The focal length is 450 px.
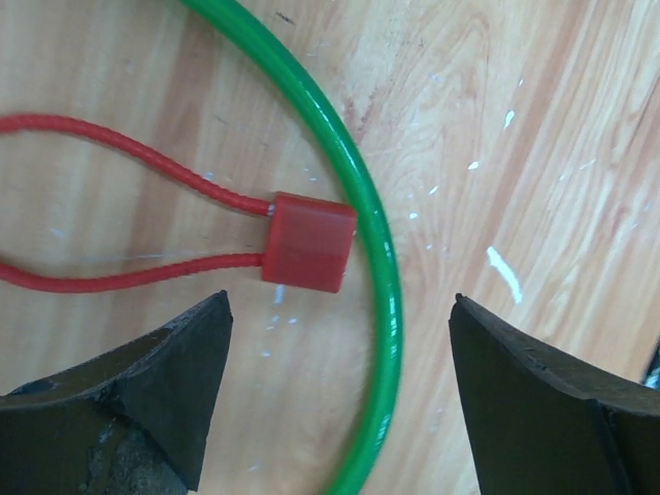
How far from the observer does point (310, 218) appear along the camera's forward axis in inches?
6.50

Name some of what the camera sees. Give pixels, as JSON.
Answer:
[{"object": "green cable ring", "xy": [374, 237]}]

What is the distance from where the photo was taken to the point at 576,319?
0.22 metres

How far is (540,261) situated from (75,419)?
0.20m

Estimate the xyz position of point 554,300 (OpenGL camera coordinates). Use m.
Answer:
(0.112, -0.026, -0.217)

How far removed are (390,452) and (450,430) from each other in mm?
32

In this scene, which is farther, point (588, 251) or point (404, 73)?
point (588, 251)

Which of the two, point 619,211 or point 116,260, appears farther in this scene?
point 619,211

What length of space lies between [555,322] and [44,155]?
0.23 metres

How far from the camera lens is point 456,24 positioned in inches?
7.08

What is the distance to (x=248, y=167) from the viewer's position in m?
0.17

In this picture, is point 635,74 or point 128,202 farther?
point 635,74

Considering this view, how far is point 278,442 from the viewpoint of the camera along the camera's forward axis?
197mm

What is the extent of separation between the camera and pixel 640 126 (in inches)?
8.26

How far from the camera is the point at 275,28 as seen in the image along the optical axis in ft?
0.54

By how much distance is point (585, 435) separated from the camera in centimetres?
6.6

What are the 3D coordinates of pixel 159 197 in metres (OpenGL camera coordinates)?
(-0.063, 0.018, -0.167)

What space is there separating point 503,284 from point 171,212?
15.0 cm
